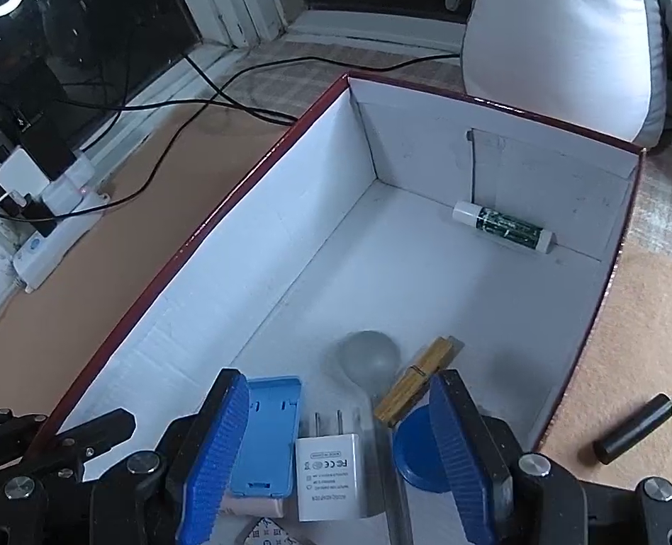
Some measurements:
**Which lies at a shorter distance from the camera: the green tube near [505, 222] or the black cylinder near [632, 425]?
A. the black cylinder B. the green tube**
A

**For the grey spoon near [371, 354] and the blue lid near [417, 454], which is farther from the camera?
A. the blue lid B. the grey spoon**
B

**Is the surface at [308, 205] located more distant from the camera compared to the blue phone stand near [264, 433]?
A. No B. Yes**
B

